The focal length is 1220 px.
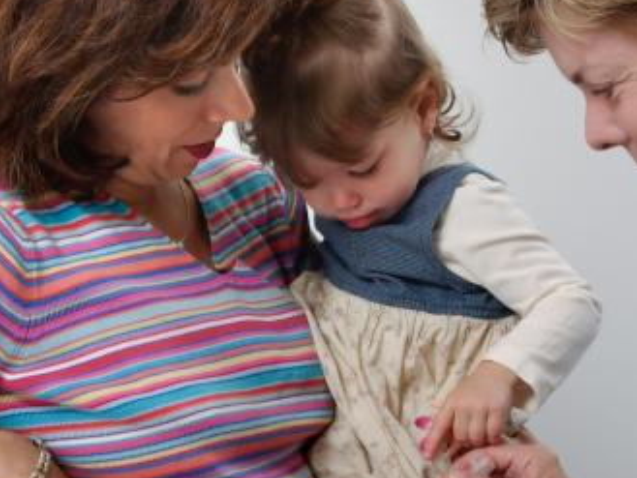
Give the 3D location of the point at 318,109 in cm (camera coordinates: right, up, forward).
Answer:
(0, 16, 152)

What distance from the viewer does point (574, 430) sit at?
241 cm

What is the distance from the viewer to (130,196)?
4.97 feet

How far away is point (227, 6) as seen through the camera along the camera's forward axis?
1.32 metres

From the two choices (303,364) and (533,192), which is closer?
(303,364)

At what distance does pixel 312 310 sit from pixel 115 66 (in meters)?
0.43

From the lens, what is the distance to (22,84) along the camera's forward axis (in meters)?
1.32

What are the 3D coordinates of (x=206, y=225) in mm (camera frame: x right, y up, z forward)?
(-145, 17, 1590)

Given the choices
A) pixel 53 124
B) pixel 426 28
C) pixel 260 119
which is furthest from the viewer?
pixel 426 28

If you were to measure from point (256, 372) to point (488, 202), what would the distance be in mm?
355

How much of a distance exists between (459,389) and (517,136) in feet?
3.62

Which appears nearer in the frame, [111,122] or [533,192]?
[111,122]

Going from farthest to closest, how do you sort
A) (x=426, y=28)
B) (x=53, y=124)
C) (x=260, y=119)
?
(x=426, y=28) → (x=260, y=119) → (x=53, y=124)

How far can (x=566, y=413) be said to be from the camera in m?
2.42

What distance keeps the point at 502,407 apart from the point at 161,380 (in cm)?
39

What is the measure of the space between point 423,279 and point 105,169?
411mm

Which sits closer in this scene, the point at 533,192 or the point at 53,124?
the point at 53,124

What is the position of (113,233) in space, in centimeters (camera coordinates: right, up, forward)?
(-24, 1, 142)

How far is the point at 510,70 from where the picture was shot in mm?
2389

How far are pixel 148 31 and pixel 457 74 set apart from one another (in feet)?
3.78

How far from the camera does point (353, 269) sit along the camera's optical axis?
1.59m

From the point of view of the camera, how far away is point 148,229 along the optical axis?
1.45 metres

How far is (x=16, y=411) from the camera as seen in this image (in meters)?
1.39
